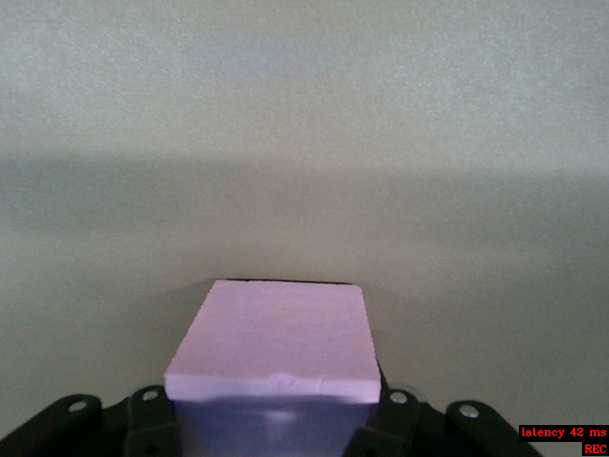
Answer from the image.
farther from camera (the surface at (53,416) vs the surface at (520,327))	The surface at (520,327)
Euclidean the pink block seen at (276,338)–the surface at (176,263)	6 centimetres
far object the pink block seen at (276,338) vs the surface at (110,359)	The surface at (110,359)
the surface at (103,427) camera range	10 centimetres
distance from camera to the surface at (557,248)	16 centimetres
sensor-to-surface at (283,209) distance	15 centimetres
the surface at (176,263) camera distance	16 centimetres
